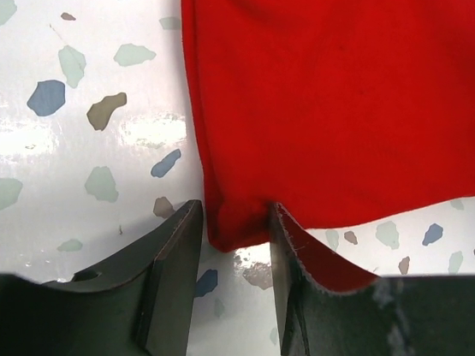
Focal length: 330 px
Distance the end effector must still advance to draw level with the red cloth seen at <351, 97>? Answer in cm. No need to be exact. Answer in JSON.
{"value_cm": 6}
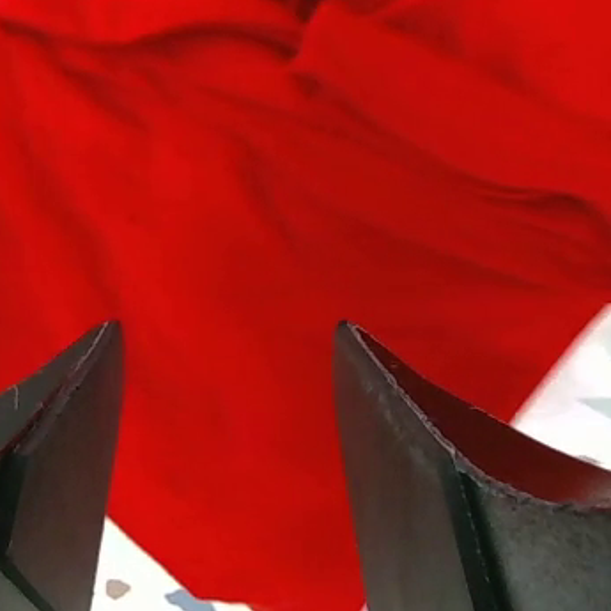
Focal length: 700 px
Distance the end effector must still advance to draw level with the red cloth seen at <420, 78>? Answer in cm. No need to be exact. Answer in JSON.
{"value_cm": 6}
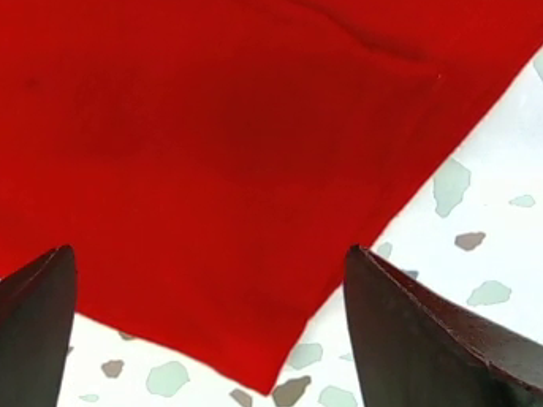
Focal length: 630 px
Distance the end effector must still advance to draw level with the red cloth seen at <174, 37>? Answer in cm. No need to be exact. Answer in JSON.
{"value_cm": 7}
